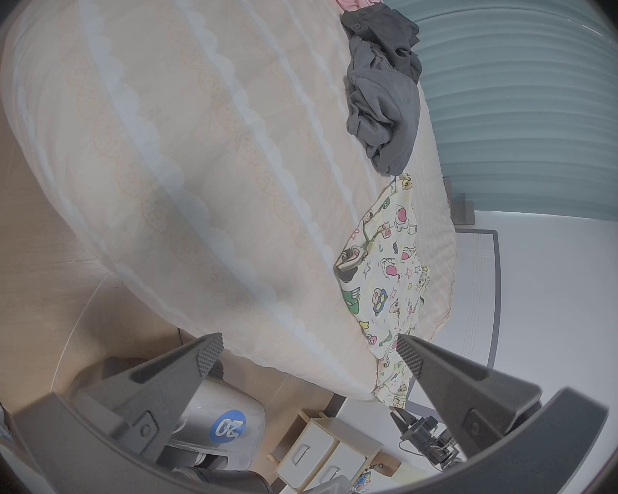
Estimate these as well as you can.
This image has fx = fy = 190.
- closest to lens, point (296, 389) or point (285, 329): point (285, 329)
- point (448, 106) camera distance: 97 cm
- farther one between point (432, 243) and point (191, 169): point (432, 243)
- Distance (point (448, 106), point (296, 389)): 212 cm
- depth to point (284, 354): 19 cm
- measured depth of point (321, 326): 21 cm
